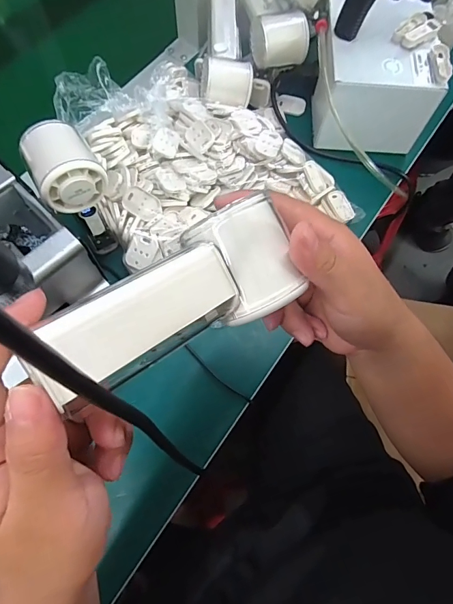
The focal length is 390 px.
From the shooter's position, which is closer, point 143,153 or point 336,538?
point 336,538

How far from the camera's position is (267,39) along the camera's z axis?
0.457 m

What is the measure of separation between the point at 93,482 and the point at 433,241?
52.92 inches

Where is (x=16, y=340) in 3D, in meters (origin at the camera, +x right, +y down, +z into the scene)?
(-0.054, 0.010, 0.101)

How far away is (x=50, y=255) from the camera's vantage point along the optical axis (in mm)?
297

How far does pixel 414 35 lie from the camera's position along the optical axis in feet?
1.425

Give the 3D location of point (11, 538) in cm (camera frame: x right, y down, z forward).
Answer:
(-8.3, 9.1, 15.1)

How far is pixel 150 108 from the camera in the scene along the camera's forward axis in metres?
0.470

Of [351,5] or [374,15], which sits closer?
[351,5]

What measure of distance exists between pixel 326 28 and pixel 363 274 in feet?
1.235

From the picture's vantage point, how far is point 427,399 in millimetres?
292

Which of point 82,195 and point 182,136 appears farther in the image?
point 182,136

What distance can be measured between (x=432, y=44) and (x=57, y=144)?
428 millimetres

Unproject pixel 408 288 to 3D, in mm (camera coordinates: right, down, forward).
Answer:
(599, -44, 1274)

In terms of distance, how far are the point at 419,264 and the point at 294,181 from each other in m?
0.943

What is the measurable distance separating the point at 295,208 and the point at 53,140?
0.228 meters

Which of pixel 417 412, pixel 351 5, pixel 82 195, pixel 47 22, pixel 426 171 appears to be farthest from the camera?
pixel 426 171

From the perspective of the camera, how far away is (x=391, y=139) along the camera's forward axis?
1.660 feet

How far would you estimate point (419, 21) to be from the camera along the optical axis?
17.77 inches

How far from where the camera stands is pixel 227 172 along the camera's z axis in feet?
1.524

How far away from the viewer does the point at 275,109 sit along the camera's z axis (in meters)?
0.523

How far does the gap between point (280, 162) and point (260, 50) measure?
0.453 feet

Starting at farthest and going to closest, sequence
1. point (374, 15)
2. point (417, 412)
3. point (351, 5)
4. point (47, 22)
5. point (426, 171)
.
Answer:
point (426, 171), point (47, 22), point (374, 15), point (351, 5), point (417, 412)
